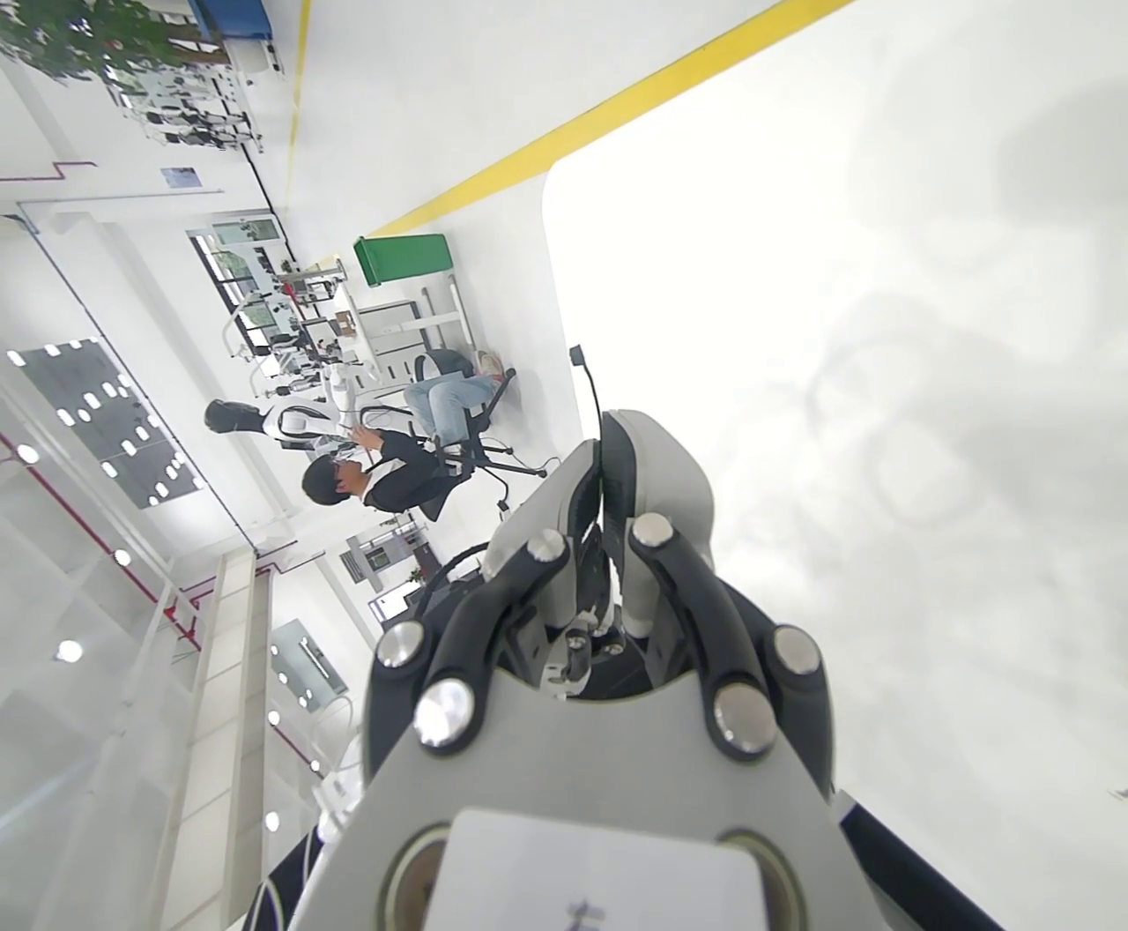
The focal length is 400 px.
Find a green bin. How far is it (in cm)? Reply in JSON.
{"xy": [389, 256], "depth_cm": 217.3}
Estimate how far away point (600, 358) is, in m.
0.430
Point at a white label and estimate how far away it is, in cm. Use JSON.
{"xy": [511, 871], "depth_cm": 4.4}
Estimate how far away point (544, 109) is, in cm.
130.7
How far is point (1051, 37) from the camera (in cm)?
13.7
